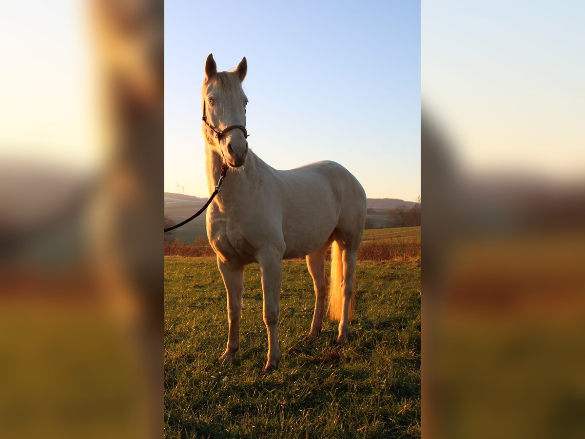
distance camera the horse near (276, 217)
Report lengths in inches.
about 146.5 inches
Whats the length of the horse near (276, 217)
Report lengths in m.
about 2.339 meters
